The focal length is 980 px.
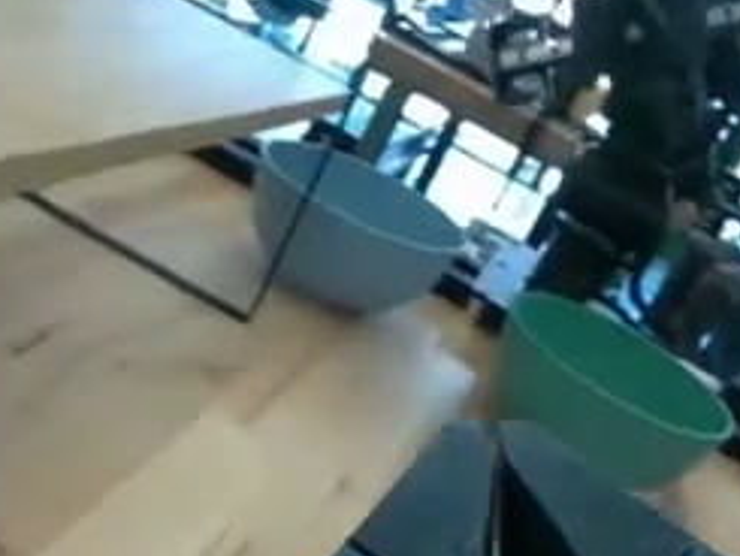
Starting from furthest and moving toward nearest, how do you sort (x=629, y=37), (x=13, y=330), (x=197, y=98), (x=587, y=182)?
1. (x=587, y=182)
2. (x=629, y=37)
3. (x=13, y=330)
4. (x=197, y=98)

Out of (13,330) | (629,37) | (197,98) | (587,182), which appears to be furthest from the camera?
(587,182)

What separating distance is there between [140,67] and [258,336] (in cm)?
23.4

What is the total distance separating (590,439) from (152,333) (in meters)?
0.25

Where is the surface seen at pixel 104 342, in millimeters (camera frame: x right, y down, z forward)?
(-132, 32, 490)

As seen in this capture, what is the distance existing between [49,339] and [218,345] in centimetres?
10.2

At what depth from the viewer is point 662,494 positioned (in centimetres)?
63.5

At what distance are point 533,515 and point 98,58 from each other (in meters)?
0.31

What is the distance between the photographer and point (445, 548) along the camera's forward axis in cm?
7.4

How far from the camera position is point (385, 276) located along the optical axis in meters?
0.64

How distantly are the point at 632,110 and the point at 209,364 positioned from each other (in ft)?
1.00

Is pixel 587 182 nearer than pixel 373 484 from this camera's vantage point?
No

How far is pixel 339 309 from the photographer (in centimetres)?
67.3

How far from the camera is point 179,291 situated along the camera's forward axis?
1.911 ft

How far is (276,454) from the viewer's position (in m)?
0.47

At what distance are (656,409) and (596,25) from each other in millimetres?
253

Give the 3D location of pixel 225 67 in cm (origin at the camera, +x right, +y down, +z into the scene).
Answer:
(-6.5, -9.4, 44.5)

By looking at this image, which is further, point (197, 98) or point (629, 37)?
point (629, 37)

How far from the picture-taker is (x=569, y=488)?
86mm

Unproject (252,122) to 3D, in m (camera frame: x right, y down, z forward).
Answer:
(-0.048, -0.063, 0.404)

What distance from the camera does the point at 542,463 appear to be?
0.09 metres

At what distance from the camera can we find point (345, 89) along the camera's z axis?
1.779 feet
